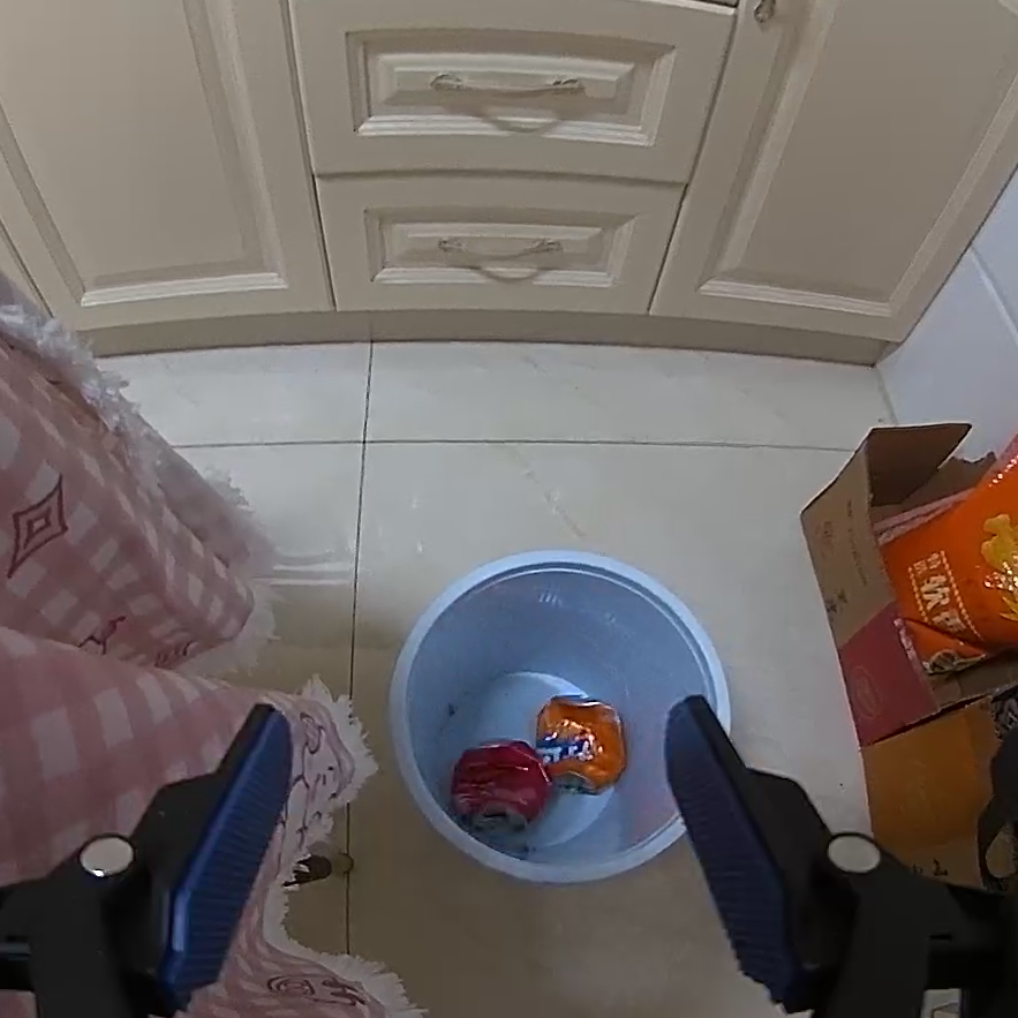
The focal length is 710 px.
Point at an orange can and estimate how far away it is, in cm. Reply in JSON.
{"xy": [581, 743], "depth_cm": 69.4}
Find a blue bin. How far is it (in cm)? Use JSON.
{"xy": [654, 616], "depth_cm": 54.8}
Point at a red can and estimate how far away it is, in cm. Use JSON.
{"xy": [498, 779], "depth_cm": 66.7}
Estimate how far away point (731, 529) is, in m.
0.86
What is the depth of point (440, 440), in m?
0.90
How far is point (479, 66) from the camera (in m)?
0.56
